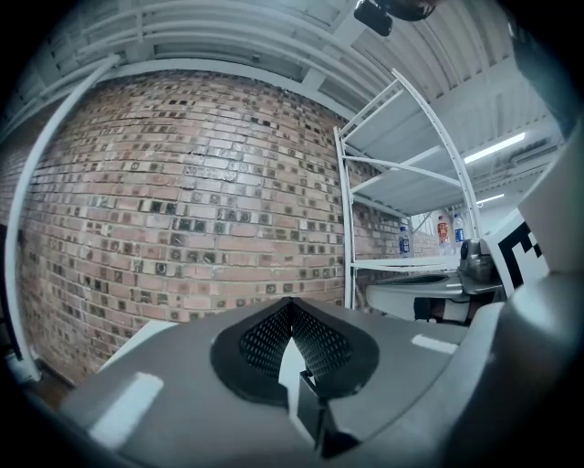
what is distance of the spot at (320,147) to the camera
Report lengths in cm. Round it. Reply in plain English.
Seen from the camera, the spot at (320,147) lies at a depth of 88 cm.
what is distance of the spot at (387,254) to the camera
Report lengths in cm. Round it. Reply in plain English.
Seen from the camera, the spot at (387,254) lies at a depth of 102 cm.
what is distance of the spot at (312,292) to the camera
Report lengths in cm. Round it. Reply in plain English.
Seen from the camera, the spot at (312,292) lies at a depth of 65 cm.
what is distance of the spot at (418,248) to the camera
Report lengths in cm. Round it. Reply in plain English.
Seen from the camera, the spot at (418,248) lies at a depth of 131 cm.
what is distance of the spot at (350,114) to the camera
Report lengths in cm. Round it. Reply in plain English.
Seen from the camera, the spot at (350,114) lies at a depth of 118 cm.
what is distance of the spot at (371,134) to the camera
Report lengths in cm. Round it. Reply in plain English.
Seen from the camera, the spot at (371,134) lies at a depth of 82 cm.
